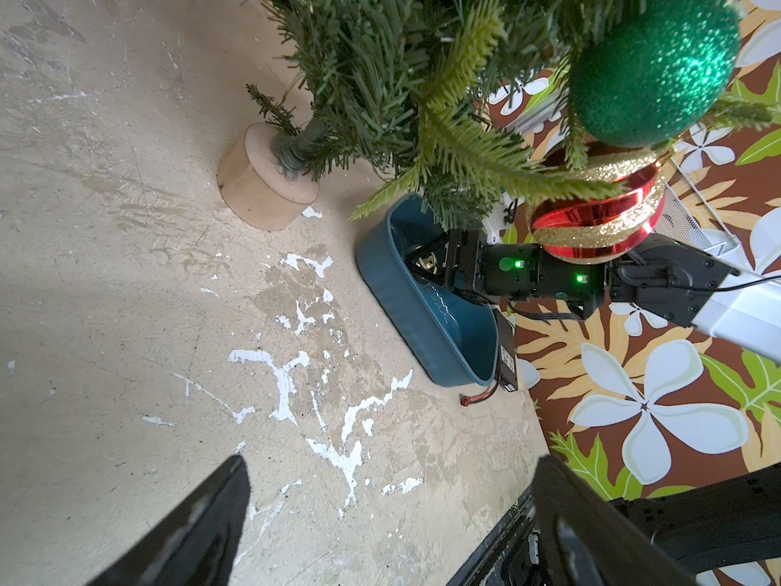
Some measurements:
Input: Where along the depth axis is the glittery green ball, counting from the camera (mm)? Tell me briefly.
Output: Estimated at 131 mm.
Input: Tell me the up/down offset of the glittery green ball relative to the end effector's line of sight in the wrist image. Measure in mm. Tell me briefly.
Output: 99 mm up in the wrist view.
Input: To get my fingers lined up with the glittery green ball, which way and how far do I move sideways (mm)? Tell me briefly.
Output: 103 mm to the right, roughly.
